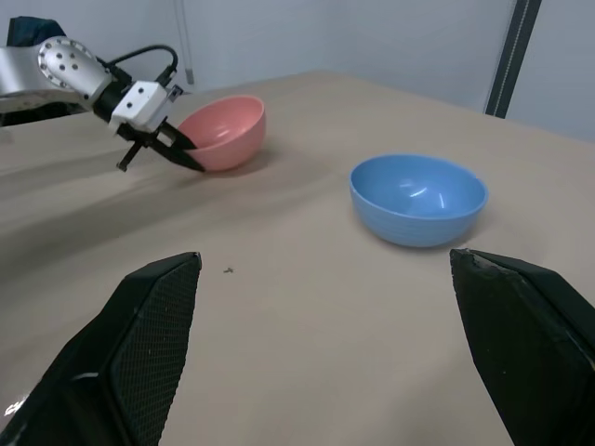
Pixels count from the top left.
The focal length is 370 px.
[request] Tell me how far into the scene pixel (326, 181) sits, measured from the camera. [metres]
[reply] approx. 0.465 metres
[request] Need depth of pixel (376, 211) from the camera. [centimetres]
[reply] approx. 30.8 centimetres
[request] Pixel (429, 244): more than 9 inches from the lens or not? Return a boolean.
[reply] true
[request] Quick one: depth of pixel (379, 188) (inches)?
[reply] approx. 14.9 inches
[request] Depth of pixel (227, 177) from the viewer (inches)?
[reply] approx. 18.7 inches
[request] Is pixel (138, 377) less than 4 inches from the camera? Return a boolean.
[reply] true
